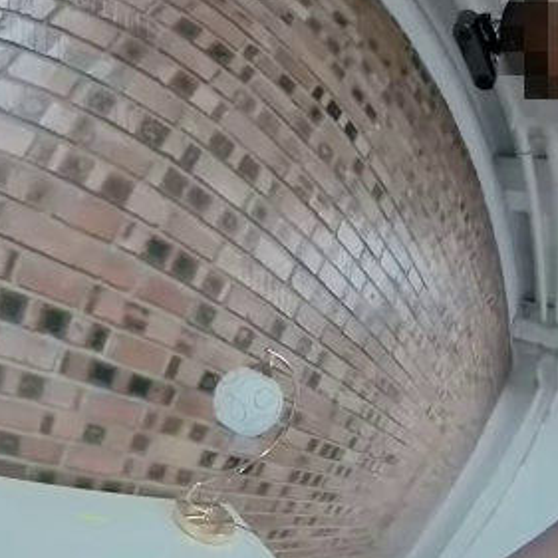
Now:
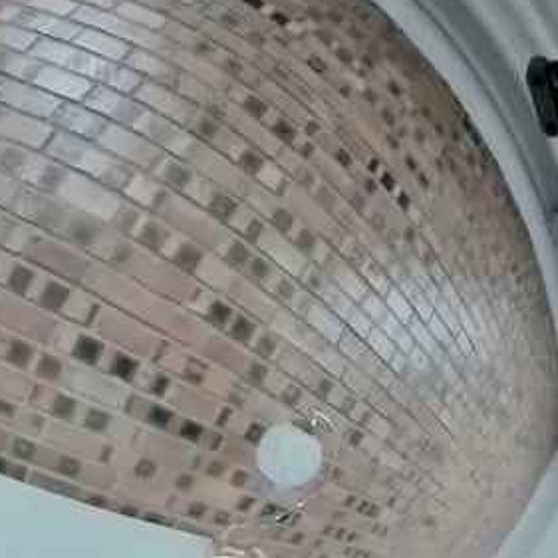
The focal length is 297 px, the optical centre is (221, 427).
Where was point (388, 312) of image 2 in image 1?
[339, 247]
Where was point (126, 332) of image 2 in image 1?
[52, 280]
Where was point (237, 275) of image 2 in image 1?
[174, 206]
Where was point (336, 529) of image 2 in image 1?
[302, 474]
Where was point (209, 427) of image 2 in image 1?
[158, 380]
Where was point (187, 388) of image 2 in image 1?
[129, 337]
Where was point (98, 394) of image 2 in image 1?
[28, 355]
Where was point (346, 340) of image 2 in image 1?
[297, 276]
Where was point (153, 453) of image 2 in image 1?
[101, 416]
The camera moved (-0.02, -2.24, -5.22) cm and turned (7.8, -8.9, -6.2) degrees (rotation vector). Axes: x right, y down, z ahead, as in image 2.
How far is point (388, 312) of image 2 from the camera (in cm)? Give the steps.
In image 1: (339, 247)
Lens distortion: too large to triangulate
Depth by eye ≈ 71.8 cm
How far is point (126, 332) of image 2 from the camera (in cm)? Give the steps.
In image 1: (52, 280)
Lens distortion: too large to triangulate
Depth by eye ≈ 54.2 cm
